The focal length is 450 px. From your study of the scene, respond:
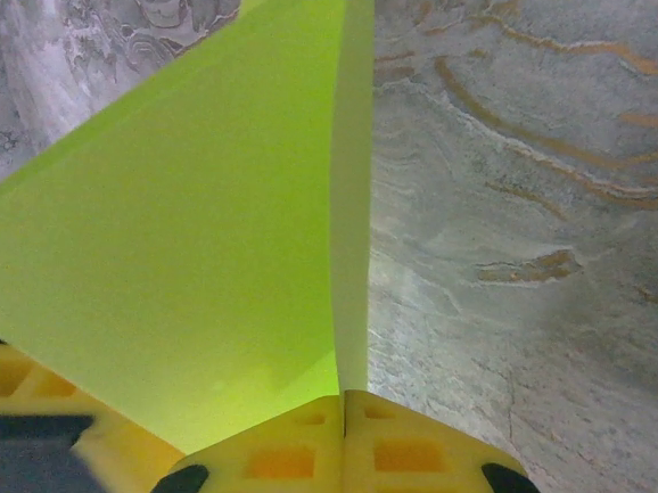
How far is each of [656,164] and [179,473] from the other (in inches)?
3.51

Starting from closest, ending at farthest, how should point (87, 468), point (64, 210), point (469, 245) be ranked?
point (64, 210) < point (87, 468) < point (469, 245)

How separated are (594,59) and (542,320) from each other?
0.054m

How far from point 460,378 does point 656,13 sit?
0.302 ft

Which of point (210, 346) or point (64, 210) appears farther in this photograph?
point (210, 346)

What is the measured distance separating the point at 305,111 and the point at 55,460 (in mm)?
79

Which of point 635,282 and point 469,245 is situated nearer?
point 635,282

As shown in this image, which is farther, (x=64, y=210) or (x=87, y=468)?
(x=87, y=468)

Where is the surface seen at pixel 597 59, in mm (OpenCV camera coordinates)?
(46, -32, 74)

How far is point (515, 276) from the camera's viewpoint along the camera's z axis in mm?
99

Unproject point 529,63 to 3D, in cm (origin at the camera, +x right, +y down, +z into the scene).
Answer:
(3.8, -3.5, 8.3)

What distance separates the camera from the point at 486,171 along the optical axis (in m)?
0.097

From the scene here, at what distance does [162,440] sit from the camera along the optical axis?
0.093 metres

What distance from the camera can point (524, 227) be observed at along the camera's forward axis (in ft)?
0.308

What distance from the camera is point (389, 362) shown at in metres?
0.143

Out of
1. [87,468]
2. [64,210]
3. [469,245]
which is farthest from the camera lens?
[469,245]

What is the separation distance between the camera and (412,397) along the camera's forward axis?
0.140 meters

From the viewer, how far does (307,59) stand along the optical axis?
7.6 centimetres

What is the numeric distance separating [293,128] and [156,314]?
0.131 ft

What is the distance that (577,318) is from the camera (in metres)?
0.091

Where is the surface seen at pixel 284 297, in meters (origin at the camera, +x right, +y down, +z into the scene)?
(-0.009, 0.010, 0.090)

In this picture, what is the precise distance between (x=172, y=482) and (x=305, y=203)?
0.050 m

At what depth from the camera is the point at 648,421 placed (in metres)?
0.086
